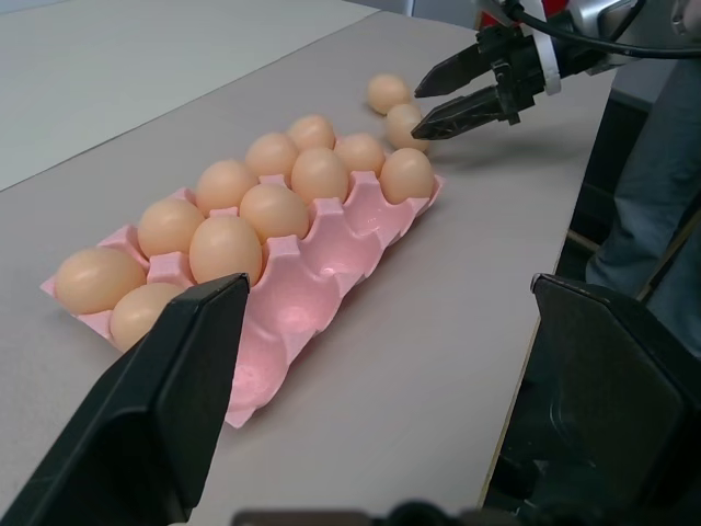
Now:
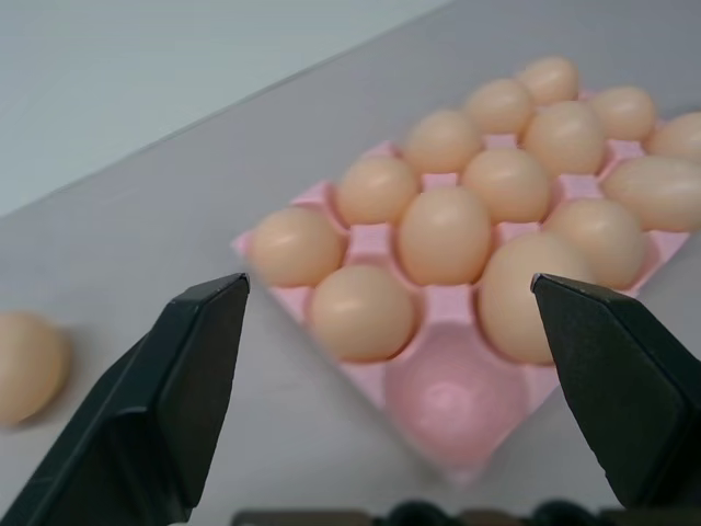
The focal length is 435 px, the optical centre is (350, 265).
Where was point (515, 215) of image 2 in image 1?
[279, 232]
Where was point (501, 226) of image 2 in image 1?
[268, 241]
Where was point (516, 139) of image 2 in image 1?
[284, 178]
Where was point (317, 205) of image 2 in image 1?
[121, 245]
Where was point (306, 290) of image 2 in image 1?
[109, 313]
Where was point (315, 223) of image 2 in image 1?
[115, 258]
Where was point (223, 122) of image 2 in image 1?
[32, 187]
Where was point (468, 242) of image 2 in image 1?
[240, 255]
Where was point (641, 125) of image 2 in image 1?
[374, 159]
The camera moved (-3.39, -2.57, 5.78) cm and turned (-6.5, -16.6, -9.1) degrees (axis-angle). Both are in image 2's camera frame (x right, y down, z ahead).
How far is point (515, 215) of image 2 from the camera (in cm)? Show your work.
Same point in image 1: (279, 232)
Lens distortion: small
With the camera's turn undone = (279, 232) rotated by (6.5, 16.6, 9.1) degrees = (416, 181)
Disparity in x = 416 - 515 = -99 px
Pixels from centre = 416 - 350 = 66 px
Depth = (focal length · move right - pixels from centre · move ahead) / disparity = (435 · (-3.39) - 66 · 5.78) / (-99) = (-1474.65 - 381.48) / (-99) = -1856.13 / (-99) = 18.7 cm
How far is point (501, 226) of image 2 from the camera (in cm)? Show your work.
Same point in image 1: (268, 241)
Lens distortion: small
With the camera's turn undone = (268, 241) rotated by (6.5, 16.6, 9.1) degrees = (403, 189)
Disparity in x = 403 - 501 = -98 px
Pixels from centre = 403 - 350 = 53 px
Depth = (focal length · move right - pixels from centre · move ahead) / disparity = (435 · (-3.39) - 53 · 5.78) / (-98) = (-1474.65 - 306.34) / (-98) = -1780.99 / (-98) = 18.2 cm
